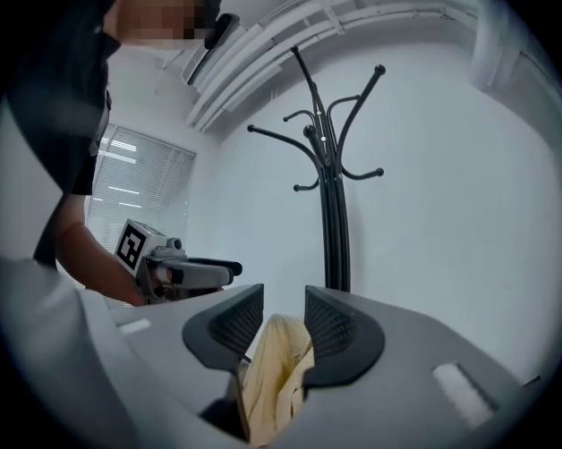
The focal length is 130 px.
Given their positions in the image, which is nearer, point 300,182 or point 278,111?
point 300,182

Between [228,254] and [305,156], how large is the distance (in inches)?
43.35

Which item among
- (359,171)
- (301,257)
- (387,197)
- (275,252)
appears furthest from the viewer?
(275,252)

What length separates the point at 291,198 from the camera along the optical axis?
33.56 inches

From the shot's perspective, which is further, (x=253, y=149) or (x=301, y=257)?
(x=253, y=149)

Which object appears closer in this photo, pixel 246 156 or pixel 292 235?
pixel 292 235

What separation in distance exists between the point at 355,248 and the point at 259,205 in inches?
29.36

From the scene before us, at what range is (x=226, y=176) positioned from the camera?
145.5 cm

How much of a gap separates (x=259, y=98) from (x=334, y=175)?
1.82 metres

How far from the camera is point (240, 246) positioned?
1.15 meters

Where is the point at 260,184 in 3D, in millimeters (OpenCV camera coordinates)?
(-163, -321, 1053)

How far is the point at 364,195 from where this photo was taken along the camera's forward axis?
1.894ft

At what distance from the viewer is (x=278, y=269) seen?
2.855 ft

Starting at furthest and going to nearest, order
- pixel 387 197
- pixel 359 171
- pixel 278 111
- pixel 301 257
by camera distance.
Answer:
pixel 278 111 → pixel 301 257 → pixel 359 171 → pixel 387 197

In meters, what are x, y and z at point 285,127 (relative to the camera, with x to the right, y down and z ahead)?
(0.036, -0.790, 0.947)

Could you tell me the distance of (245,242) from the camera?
3.643 feet

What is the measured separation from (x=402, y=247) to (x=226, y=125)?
8.250 ft

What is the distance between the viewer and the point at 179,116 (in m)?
1.25

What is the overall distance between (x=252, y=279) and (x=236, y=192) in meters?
0.82

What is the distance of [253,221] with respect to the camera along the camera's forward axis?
3.505ft

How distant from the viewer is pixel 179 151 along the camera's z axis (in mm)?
1335

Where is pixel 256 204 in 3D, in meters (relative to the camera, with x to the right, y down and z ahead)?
(-0.198, -0.161, 1.065)

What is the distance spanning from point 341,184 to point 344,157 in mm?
529
